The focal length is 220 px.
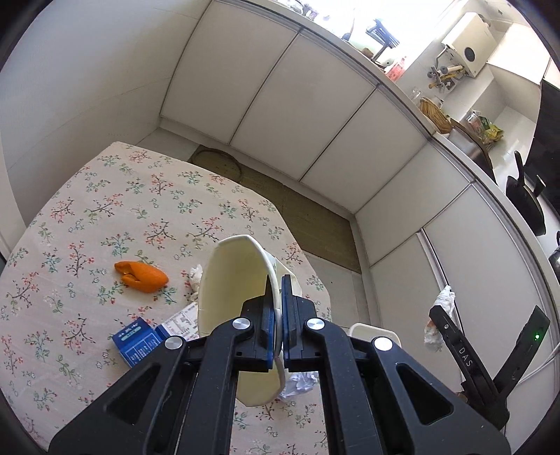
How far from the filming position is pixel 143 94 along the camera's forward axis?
584 millimetres

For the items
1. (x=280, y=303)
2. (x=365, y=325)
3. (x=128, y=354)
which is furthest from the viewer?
(x=365, y=325)

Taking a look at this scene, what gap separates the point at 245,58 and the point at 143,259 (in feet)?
2.767

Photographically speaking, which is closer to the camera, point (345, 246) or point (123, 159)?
point (123, 159)

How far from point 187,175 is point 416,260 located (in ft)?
2.819

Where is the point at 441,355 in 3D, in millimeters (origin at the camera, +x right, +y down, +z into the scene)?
(537, 420, 469)

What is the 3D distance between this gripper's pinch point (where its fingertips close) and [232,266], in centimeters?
3.4

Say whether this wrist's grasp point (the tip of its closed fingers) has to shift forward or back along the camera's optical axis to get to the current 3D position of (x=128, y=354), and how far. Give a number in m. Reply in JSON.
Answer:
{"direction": "forward", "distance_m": 0.041}

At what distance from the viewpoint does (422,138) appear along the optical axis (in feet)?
2.845

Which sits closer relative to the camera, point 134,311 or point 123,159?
point 134,311

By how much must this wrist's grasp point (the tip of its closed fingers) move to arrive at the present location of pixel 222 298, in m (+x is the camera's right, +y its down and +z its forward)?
(-0.039, 0.014, 0.011)

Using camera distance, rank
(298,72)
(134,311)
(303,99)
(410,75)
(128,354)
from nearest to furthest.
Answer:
(128,354)
(134,311)
(298,72)
(303,99)
(410,75)

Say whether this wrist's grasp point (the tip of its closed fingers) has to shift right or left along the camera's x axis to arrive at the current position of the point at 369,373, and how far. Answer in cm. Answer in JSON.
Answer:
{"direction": "right", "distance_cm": 3.3}

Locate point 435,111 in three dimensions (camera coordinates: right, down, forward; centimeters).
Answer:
(82.3, -62.3, 79.5)

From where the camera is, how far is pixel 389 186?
41.75 inches

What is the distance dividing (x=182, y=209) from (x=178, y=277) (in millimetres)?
137

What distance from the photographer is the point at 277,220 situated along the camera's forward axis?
1.735 ft

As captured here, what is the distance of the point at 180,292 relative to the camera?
299 mm

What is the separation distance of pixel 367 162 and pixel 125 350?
3.765 feet

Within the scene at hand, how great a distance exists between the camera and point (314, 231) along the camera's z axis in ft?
3.509

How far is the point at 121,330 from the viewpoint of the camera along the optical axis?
20.2cm

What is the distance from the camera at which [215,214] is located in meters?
0.424

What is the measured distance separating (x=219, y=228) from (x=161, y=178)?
16.5 centimetres

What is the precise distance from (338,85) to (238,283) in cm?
92.7

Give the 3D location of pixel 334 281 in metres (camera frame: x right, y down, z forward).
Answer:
(0.242, 0.236, 0.922)

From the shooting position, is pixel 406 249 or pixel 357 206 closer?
pixel 406 249

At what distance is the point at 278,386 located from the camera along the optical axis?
95 millimetres
